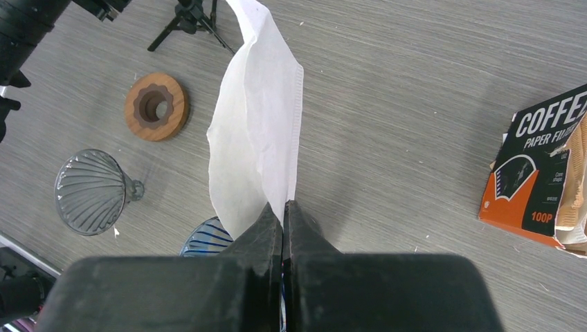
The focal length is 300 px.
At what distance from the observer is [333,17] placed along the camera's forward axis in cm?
40.7

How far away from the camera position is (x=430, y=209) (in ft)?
1.20

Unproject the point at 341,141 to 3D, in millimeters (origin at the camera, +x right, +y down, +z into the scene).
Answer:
(68, -37, 394)

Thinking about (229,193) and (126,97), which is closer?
(229,193)

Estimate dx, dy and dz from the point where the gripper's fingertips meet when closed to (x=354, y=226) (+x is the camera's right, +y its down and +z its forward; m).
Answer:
(0.086, 0.055, 0.235)

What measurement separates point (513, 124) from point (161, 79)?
45.8cm

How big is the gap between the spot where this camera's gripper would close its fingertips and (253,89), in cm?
6.0

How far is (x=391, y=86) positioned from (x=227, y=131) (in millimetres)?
321

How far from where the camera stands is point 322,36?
1.342ft

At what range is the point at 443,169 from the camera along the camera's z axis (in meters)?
0.36

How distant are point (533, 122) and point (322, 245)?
0.33 metres

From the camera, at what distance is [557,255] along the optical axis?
0.33m

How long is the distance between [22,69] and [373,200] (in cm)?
63.6

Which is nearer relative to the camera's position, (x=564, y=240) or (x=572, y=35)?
(x=564, y=240)

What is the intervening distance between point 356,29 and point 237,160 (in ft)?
1.15

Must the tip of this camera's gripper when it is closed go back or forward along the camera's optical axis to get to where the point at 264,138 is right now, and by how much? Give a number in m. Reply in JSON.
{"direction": "back", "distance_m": 0.024}

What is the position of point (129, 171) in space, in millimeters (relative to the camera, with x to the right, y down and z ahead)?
(-250, 2, 463)

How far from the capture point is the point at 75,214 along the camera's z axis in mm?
388

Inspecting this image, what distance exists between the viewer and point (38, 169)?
503mm

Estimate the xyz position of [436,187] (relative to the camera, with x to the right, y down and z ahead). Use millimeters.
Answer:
(180, 21, 366)

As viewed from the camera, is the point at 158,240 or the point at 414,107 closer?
the point at 414,107

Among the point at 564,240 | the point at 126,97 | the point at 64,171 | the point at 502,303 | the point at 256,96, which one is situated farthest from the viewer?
the point at 126,97

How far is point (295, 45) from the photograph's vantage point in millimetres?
417

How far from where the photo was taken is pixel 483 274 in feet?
1.14

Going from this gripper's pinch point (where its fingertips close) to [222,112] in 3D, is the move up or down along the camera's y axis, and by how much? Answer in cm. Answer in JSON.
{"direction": "up", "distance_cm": 4.1}

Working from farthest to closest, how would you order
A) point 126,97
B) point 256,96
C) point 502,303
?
point 126,97 > point 502,303 > point 256,96

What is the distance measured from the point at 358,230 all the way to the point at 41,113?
0.56m
